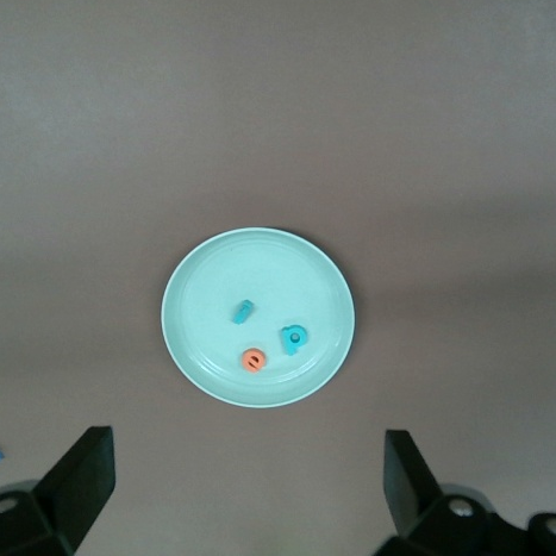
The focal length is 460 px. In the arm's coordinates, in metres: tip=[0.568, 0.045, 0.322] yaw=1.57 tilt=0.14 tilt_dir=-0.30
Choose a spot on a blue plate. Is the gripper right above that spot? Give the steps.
Blue plate: pixel (266, 267)
Going straight down, the gripper lands at: (283, 251)
Offset right in the image ≈ -0.019 m
Offset up in the image ≈ -0.017 m
Image right, in the arm's axes = (cos(yaw), sin(yaw)) = (cos(1.57), sin(1.57)) = (0.001, 1.000)
Image up, in the arm's axes = (-sin(yaw), cos(yaw)) = (-1.000, 0.001)
Move = offset right * image right + offset up * image up = -0.019 * (0.001, 1.000) + (-0.017) * (-1.000, 0.001) = (0.017, -0.019) m
Goal = tip + move = (0.568, 0.045) + (0.017, -0.019) = (0.585, 0.026) m
Distance to move = sqrt(0.017^2 + (-0.019)^2) = 0.025 m
Lined up (within 0.02 m)? 0.025 >= 0.02, so no
